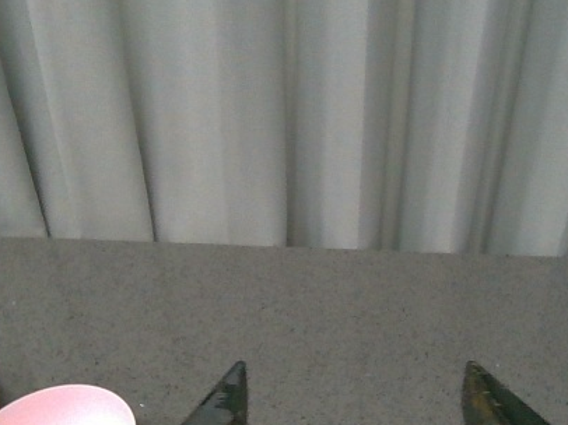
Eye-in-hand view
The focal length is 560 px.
Which is closer to where the photo was taken from, point (413, 316) or point (504, 193)?
point (413, 316)

More than 2000 mm between the camera and point (537, 37)?
no

Compute the depth of point (406, 257) in camera coordinates.
about 691 mm

Give an estimate of the distance between point (504, 193) and point (537, 37).
about 192 mm

What's the distance from my viewpoint to point (379, 168)?
about 688 mm

What depth does the camera see point (453, 287) at?
about 629 mm

Can you tell how far point (349, 52) is from the camera?
about 614 mm

